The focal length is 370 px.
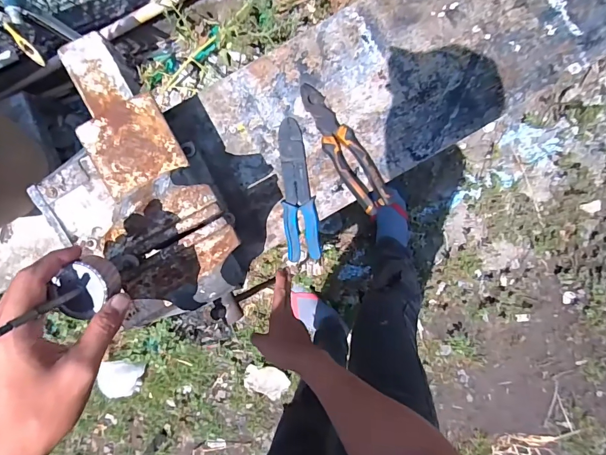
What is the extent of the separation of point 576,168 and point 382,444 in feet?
3.762

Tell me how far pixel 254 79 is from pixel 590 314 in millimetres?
1273

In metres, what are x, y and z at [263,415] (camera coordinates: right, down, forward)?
(-0.142, 0.659, 1.305)

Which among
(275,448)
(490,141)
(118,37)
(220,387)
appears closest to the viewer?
(275,448)

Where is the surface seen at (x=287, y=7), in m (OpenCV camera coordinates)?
(-0.049, -0.654, 1.100)

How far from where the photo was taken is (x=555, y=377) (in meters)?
1.266

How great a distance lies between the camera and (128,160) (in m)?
0.495

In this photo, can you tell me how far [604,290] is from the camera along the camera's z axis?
4.006 ft

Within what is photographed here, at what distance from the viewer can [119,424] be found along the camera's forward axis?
1.317 m

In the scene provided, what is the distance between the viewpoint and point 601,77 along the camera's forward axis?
3.760 ft

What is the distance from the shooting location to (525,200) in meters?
1.205

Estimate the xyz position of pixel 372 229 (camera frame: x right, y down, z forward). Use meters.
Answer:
(0.215, 0.007, 1.190)

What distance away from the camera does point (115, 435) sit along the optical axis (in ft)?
4.355

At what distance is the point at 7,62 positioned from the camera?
0.987 meters

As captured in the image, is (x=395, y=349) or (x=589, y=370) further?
(x=589, y=370)

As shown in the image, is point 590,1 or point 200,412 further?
point 200,412

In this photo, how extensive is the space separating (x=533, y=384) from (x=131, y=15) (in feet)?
5.518

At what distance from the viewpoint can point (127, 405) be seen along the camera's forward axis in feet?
4.254

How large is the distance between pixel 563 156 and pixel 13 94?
162.6cm

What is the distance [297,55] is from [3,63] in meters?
0.920

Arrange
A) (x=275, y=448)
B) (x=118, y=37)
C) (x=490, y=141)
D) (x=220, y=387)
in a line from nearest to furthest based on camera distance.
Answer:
(x=275, y=448), (x=118, y=37), (x=490, y=141), (x=220, y=387)

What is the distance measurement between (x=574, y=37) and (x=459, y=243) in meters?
0.699

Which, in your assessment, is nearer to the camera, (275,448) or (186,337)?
(275,448)
